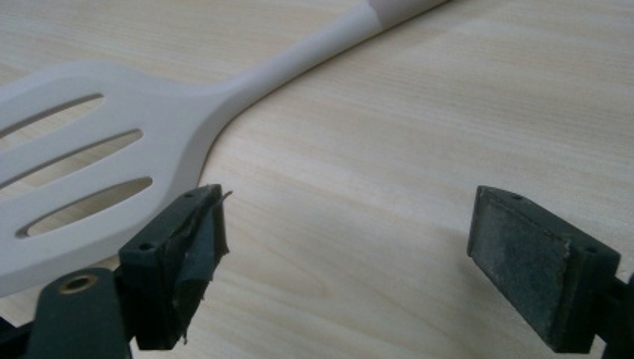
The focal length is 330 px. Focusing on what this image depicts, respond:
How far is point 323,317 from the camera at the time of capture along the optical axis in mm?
117

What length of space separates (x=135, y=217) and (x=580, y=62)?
0.657 feet

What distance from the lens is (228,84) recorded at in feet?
0.515

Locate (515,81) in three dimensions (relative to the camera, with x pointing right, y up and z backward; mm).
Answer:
(83, 41, -135)

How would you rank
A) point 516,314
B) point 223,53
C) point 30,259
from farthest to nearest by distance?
point 223,53, point 30,259, point 516,314

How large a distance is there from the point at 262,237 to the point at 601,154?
0.431 feet

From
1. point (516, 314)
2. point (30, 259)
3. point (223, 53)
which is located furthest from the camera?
point (223, 53)

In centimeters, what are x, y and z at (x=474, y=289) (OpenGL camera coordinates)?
(5.4, -3.8, -11.1)

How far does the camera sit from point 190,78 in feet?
0.562

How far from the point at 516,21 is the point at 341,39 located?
7.9 cm

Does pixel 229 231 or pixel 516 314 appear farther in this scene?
pixel 229 231

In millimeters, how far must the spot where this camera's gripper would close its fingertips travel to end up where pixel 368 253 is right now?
26

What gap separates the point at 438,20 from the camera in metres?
0.154

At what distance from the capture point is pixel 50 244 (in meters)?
0.133

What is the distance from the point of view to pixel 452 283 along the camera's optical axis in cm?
11.3

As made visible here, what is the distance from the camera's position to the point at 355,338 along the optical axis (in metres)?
0.112

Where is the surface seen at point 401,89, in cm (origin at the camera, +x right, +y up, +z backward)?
(3.8, 4.0, -14.5)

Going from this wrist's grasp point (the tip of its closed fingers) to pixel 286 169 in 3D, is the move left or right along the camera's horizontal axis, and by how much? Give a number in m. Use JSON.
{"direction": "left", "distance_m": 0.022}

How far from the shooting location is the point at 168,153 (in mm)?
148

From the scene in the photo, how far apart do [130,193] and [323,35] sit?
11.8 centimetres

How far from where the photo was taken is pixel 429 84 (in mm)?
143

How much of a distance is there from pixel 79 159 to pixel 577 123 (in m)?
0.227

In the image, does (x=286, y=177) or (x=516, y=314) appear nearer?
(x=516, y=314)

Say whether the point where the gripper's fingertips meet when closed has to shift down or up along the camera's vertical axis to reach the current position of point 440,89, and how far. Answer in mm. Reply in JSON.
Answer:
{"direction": "up", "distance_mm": 46}

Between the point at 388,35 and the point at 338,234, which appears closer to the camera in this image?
the point at 338,234

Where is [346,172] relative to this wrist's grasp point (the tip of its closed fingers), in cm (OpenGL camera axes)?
(0.3, 0.9, -2.3)

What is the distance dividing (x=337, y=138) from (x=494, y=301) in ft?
0.277
